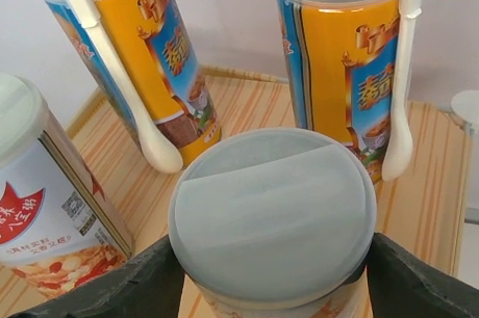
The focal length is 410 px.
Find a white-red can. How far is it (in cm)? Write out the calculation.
Pixel: (272, 210)
Edges: (168, 233), (364, 270)
Apparent span = sqrt((364 - 168)^2 + (270 - 233)^2) = 199 px
True span ≈ 6.2 cm
Distance from the camera = focal length * true span / apparent span = 410 * 6.2 / 199 = 12.8 cm
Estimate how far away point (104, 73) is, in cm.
22.9
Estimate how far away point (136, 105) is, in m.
0.24
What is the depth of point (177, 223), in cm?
12.8
